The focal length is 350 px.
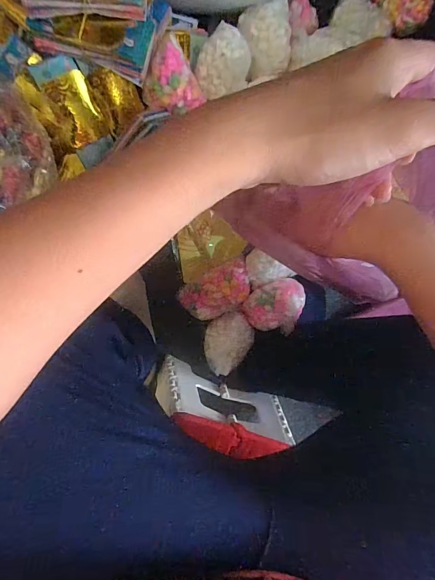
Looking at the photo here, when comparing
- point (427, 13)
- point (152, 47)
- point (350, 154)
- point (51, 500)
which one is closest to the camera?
point (350, 154)

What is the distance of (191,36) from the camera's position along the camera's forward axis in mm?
535

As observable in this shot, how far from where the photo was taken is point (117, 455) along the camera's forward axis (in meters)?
0.258

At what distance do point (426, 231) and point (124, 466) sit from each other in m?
0.272

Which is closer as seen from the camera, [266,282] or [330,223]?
[330,223]

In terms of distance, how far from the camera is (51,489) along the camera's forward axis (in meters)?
0.216

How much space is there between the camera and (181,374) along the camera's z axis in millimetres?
614

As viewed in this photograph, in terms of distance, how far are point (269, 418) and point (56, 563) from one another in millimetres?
425

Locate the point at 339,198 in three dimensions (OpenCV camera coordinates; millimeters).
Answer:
(82, -61, 236)

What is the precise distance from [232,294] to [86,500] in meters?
0.413

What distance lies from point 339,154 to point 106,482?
251mm

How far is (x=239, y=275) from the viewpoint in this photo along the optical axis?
2.013ft

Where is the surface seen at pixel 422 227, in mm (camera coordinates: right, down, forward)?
(141, -43, 244)

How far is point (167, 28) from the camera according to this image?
523 mm

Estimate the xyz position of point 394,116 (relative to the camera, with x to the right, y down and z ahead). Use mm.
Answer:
(74, -72, 147)

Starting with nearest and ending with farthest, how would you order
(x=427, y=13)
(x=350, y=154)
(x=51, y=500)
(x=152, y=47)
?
(x=350, y=154) → (x=51, y=500) → (x=152, y=47) → (x=427, y=13)

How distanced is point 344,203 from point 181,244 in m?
0.443

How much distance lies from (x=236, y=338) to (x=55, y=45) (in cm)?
50.4

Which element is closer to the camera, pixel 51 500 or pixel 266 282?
pixel 51 500

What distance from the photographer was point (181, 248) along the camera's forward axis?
0.655 metres

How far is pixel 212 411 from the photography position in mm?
550

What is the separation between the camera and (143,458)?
0.273 m

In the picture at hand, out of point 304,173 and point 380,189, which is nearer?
point 304,173
